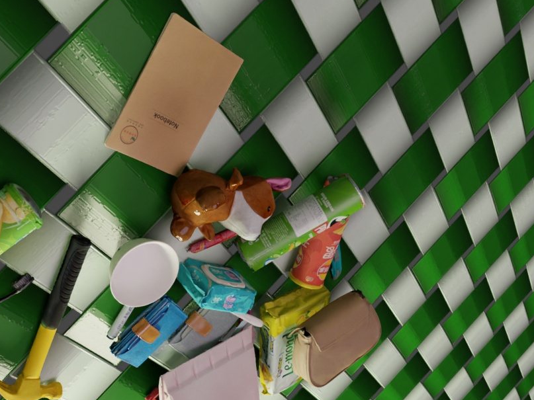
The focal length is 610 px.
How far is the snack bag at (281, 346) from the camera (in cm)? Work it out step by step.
Edges: (302, 287), (264, 394)
True span ≈ 23.9 cm
Span in the image = √((302 − 264)² + (394 − 287)²) = 114 px
Distance = focal length × true span ÷ span in the image = 610 × 23.9 ÷ 114 = 127.9 cm
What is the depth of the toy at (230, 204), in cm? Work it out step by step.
Edges: (171, 188), (290, 187)
True span ≈ 19.2 cm
Span in the image = √((290 − 171)² + (188 − 187)²) = 119 px
Distance = focal length × true span ÷ span in the image = 610 × 19.2 ÷ 119 = 98.4 cm
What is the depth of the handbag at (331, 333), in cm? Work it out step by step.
Edges: (293, 371), (373, 308)
True span ≈ 20.6 cm
Span in the image = √((373 − 293)² + (371 − 308)²) = 102 px
Distance = focal length × true span ÷ span in the image = 610 × 20.6 ÷ 102 = 123.2 cm
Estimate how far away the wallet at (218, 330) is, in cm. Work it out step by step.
Edges: (230, 313), (187, 357)
True span ≈ 11.7 cm
Span in the image = √((230 − 187)² + (357 − 313)²) = 62 px
Distance = focal length × true span ÷ span in the image = 610 × 11.7 ÷ 62 = 115.1 cm
